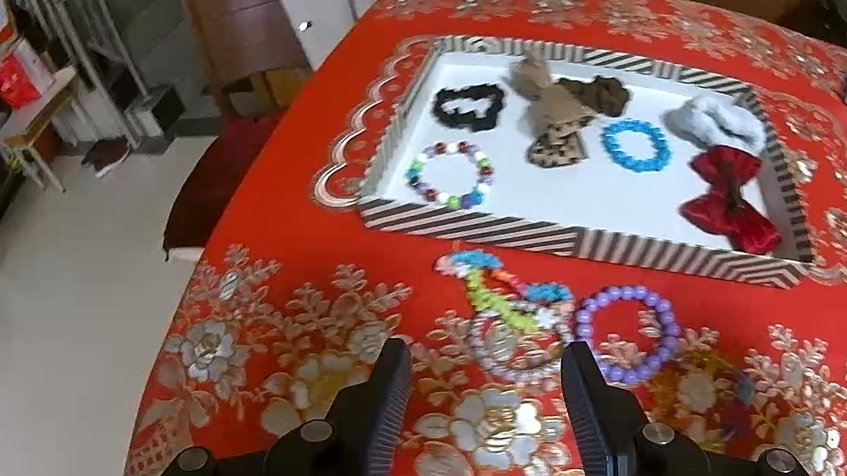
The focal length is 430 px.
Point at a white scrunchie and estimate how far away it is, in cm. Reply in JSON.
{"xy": [714, 118], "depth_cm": 32.6}
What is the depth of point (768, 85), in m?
0.429
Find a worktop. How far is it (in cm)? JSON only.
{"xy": [267, 186], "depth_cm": 33.8}
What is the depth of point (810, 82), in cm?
44.8
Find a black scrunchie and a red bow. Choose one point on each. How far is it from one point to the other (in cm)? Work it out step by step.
Black scrunchie: pixel (466, 109), depth ≈ 37.9 cm
Red bow: pixel (729, 200), depth ≈ 29.6 cm
Gap in the image plane ≈ 22.8 cm
Depth gap = 37.9 − 29.6 = 8.3 cm
Total distance = √(gap in the image plane² + depth gap²) = √(22.8² + 8.3²) = 24.3 cm
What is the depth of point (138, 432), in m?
0.213
